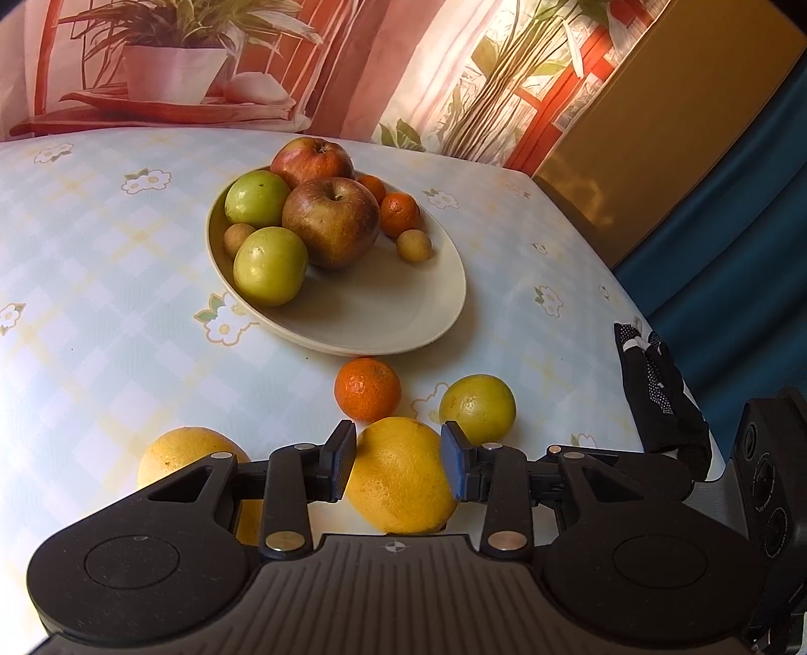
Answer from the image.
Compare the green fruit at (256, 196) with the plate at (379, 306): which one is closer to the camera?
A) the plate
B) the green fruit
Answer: B
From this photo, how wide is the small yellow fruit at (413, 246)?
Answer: 0.029 m
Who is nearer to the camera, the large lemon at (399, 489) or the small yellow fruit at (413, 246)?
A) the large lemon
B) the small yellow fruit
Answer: A
